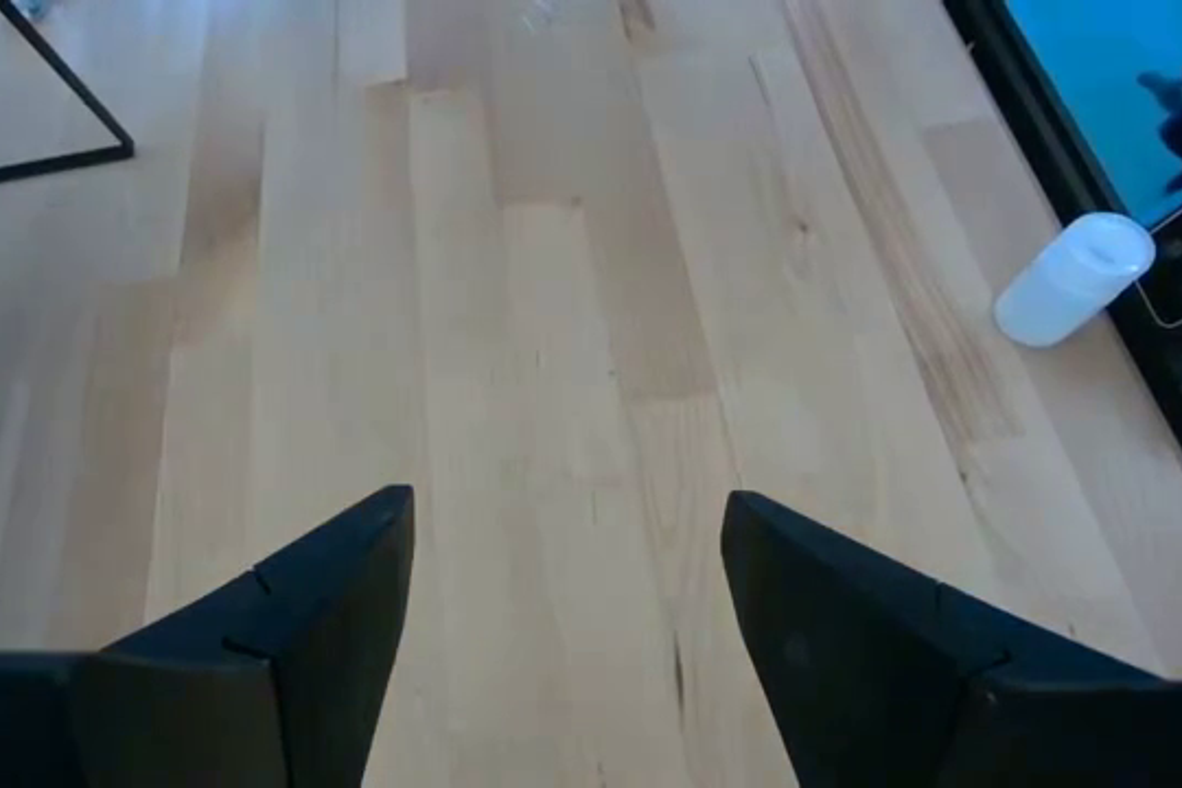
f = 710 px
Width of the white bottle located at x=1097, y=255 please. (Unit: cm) 3.2 centimetres
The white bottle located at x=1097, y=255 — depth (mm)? 282 millimetres
